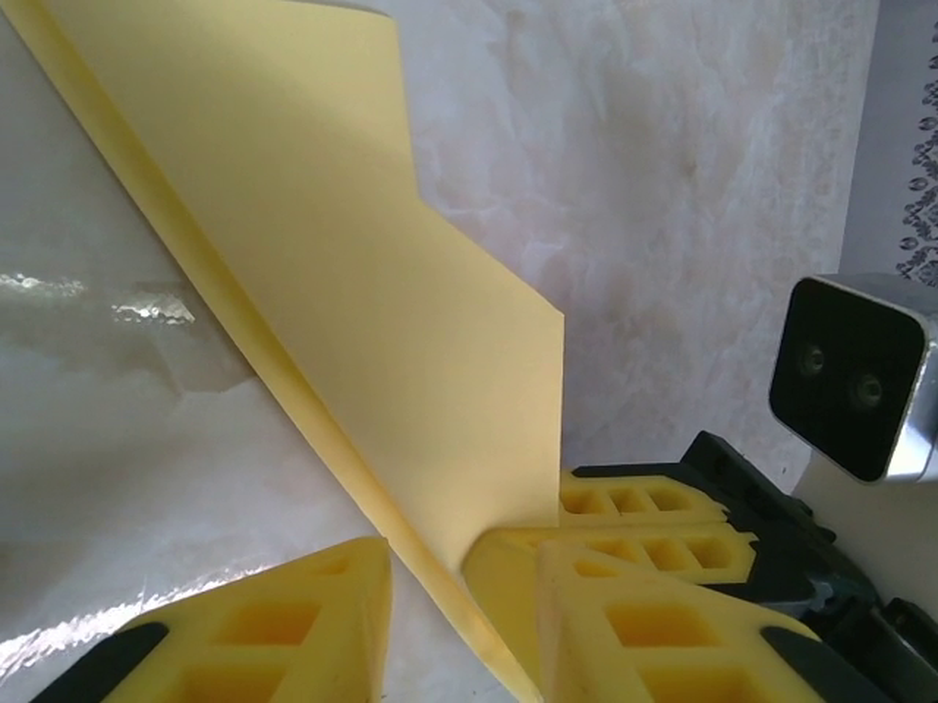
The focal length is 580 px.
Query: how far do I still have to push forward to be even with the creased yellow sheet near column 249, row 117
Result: 4.2 cm
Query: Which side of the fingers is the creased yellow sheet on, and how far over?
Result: Left: 3.9 cm
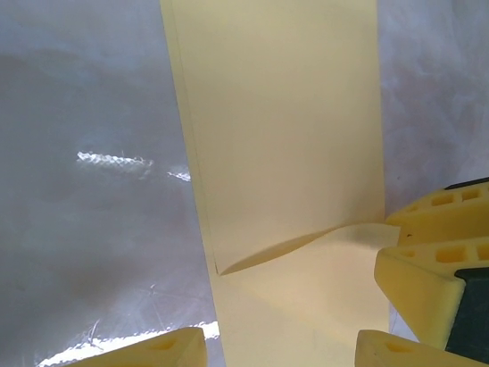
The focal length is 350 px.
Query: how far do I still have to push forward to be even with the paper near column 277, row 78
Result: 7.1 cm
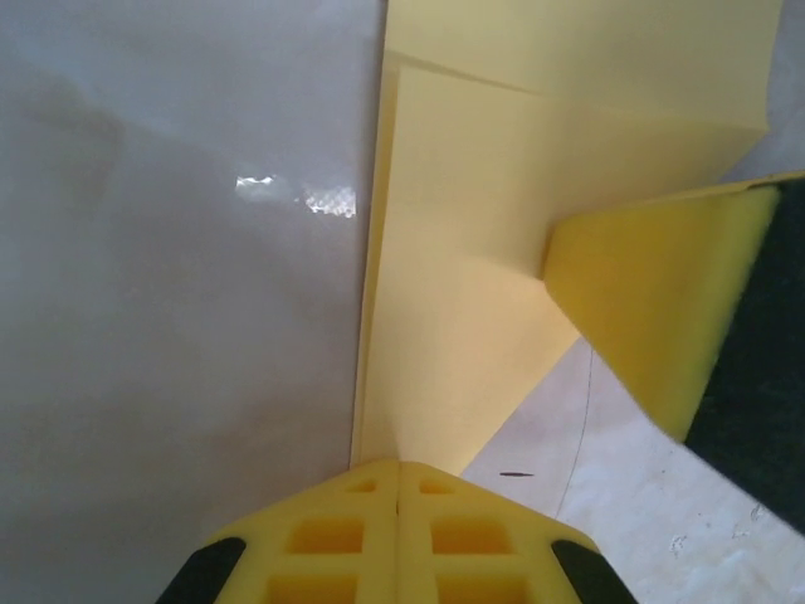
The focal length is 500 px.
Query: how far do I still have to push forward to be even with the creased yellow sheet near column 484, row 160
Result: 1.8 cm
